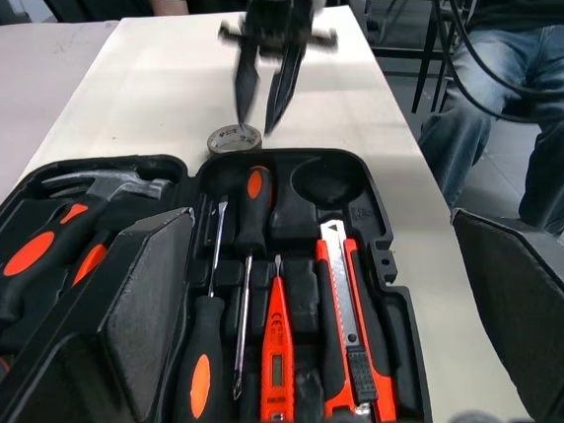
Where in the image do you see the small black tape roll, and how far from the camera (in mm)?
(234, 140), 372 mm

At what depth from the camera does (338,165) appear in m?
0.326

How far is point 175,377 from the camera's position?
0.678ft

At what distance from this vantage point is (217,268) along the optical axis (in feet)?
0.833

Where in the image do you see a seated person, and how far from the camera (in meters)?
(530, 82), 0.891 meters

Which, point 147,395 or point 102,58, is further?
point 102,58

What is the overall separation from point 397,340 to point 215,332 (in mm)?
101

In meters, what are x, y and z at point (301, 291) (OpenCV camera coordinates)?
(0.012, 0.049, 0.242)

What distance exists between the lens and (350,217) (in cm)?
28.2

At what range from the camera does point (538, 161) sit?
870 mm

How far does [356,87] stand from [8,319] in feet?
1.315

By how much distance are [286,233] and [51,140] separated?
0.278 metres

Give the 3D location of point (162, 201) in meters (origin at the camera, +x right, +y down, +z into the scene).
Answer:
(-0.091, -0.008, 0.299)

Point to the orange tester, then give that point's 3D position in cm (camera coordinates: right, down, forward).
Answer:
(274, 360), at (-0.4, 7.9, 21.0)

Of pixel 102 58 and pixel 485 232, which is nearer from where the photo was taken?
pixel 485 232

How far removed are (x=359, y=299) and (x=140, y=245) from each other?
0.186 meters

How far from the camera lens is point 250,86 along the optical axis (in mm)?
334

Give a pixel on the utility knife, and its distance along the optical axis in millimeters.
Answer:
(345, 310), 233 millimeters

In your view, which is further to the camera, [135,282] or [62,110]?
[62,110]

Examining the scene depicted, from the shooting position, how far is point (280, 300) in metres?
0.237

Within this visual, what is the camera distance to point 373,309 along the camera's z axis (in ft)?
0.766
